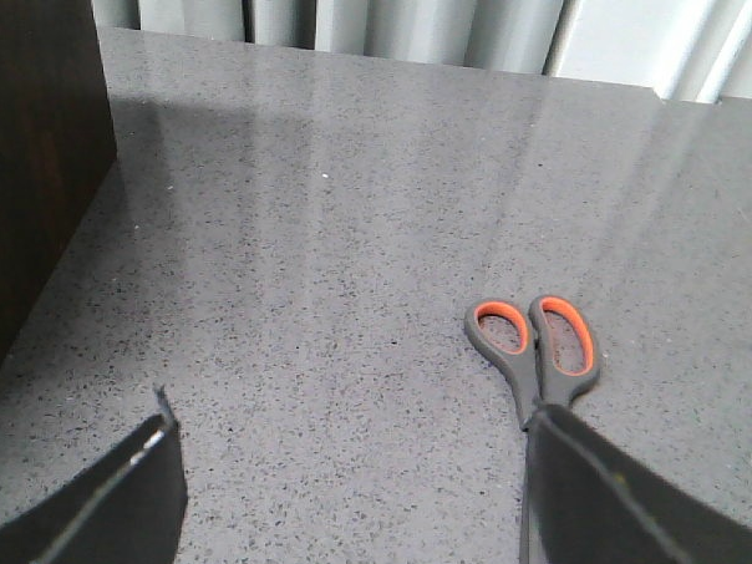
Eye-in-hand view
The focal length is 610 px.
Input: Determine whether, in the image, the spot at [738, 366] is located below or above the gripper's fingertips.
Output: above
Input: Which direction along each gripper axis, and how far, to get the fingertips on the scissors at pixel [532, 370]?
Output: 10.0cm to the right, 9.5cm down, 20.5cm forward
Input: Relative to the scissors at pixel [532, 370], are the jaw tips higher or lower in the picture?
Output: lower
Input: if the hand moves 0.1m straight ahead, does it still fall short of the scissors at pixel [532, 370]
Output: yes
